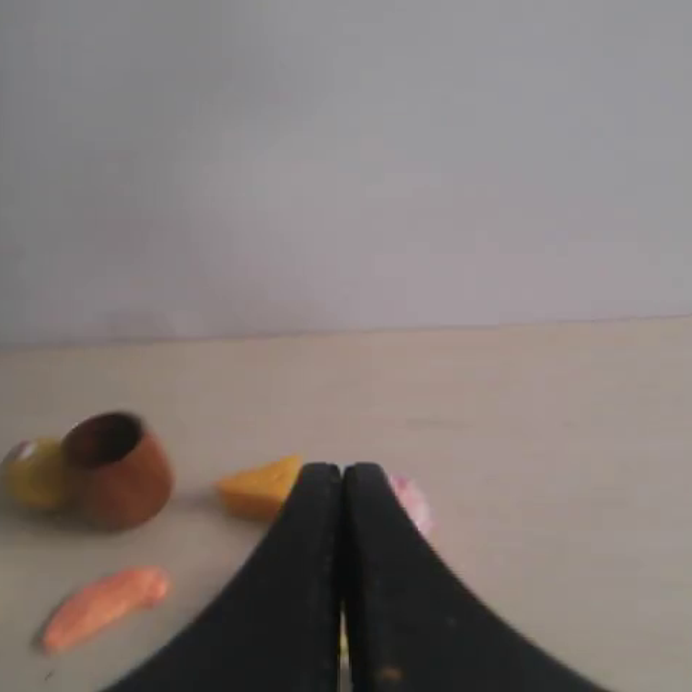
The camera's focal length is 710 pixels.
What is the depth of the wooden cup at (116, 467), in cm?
55.6
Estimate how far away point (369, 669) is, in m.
0.069
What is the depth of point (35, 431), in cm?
68.2
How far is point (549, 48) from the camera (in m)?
0.544
